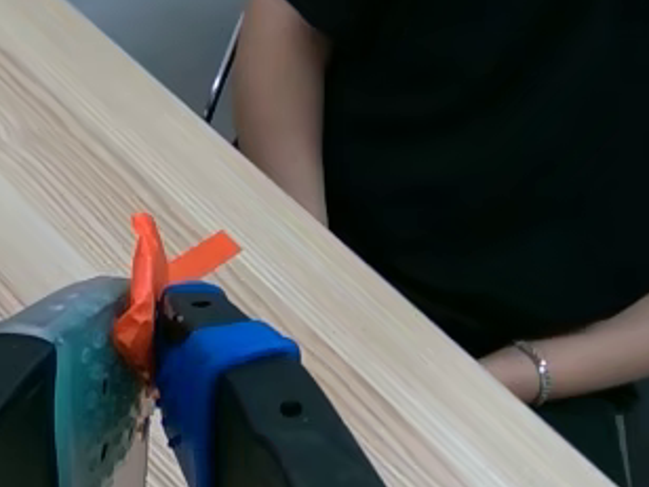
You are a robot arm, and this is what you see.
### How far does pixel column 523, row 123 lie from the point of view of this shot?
Close to 65.7 cm.

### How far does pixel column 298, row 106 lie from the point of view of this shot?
Close to 73.2 cm.

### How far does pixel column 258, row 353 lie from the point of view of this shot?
Close to 10.1 cm.

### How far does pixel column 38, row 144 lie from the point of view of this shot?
Close to 52.6 cm.

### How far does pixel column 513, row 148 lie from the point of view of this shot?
Close to 66.5 cm.

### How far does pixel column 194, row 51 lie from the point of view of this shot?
Close to 102.2 cm.

